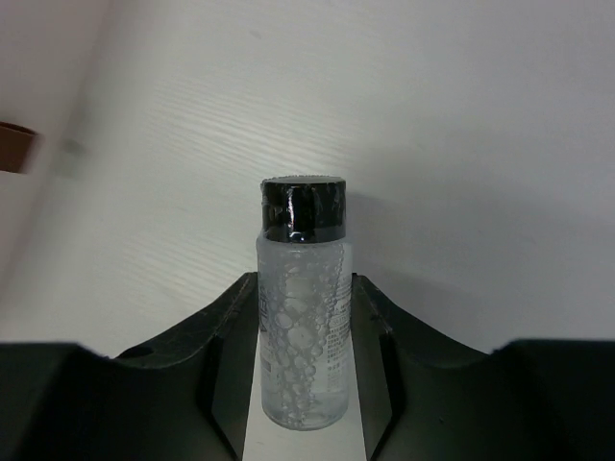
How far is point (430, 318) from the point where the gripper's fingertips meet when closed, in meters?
0.079

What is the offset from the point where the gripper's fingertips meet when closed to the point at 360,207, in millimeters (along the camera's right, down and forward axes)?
(28, -31, 40)

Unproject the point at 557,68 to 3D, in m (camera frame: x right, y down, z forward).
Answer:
(0.116, -0.074, 0.171)

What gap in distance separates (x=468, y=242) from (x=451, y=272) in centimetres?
1.7

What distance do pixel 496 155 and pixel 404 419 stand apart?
0.507 feet

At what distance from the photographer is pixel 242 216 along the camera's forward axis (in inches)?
7.73

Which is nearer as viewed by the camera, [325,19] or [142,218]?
[325,19]

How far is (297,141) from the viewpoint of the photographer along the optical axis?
0.621ft

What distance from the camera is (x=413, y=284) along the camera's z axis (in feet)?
0.619

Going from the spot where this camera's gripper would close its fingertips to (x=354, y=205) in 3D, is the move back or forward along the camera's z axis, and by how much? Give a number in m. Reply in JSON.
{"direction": "forward", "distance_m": 0.040}

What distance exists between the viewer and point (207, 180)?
0.646ft

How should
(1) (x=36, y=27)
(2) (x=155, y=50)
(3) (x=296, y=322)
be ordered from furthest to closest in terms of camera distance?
(2) (x=155, y=50), (1) (x=36, y=27), (3) (x=296, y=322)

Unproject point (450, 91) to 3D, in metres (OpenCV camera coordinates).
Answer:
(0.069, -0.065, 0.178)

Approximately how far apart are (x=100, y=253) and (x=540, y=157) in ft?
0.759

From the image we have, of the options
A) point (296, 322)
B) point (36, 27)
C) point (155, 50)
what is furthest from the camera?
point (155, 50)

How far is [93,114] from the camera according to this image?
20.1 cm

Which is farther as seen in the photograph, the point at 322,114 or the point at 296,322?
the point at 322,114

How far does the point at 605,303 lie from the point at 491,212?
6.9 cm

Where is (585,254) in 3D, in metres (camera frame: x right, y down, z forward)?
(0.134, 0.012, 0.178)

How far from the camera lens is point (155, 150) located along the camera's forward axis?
7.82 inches

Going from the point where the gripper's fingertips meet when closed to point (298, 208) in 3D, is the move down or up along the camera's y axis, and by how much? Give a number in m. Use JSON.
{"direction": "up", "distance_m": 0.027}

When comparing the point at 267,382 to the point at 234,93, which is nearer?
the point at 267,382

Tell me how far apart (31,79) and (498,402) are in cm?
21.9

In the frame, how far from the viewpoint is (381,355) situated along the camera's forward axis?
0.252ft

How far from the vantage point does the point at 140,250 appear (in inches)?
8.10

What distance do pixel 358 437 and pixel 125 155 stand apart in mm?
197

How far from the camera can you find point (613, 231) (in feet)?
0.575
